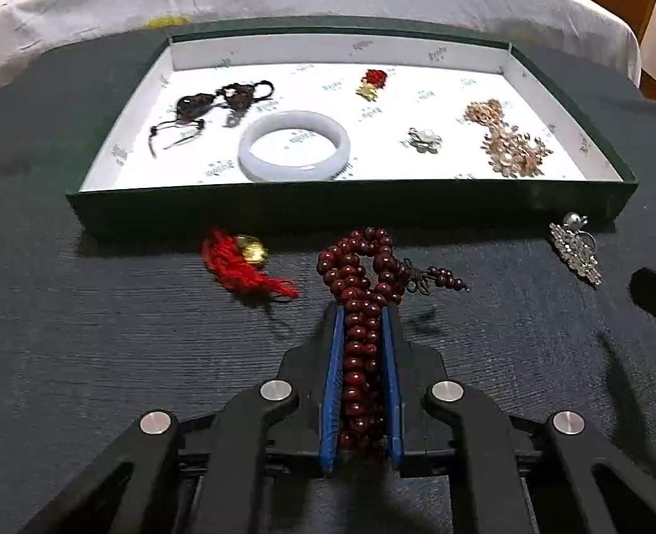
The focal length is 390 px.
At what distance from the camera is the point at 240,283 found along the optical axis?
0.166 meters

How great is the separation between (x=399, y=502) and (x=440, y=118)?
0.249 meters

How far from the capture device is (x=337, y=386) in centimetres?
9.1

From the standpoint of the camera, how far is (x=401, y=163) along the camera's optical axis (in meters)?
0.230

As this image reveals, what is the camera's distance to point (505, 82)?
1.036ft

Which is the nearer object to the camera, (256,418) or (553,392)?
(256,418)

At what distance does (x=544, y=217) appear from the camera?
7.77 inches

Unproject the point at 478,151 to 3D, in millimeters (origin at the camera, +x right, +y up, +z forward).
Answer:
(102, 77, 242)

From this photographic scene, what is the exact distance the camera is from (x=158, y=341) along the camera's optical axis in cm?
15.5

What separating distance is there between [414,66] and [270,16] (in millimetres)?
278

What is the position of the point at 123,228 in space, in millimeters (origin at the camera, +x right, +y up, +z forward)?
(-104, 17, 178)

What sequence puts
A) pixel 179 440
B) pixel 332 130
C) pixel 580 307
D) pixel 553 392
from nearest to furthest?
1. pixel 179 440
2. pixel 553 392
3. pixel 580 307
4. pixel 332 130

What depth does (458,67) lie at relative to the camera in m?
0.320

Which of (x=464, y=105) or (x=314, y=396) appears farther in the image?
(x=464, y=105)

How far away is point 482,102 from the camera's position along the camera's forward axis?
0.287 metres

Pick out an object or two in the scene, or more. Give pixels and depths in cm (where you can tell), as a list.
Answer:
- dark red bead necklace (361,274)
- red tassel charm (237,264): 17.0 cm
- white bangle (294,145)
- pearl brooch (424,139): 23.8 cm
- green tray (351,207): 17.8 cm
- red brooch (373,81): 27.9 cm

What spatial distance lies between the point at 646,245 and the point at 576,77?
30.1cm

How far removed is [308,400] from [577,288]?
0.545 ft
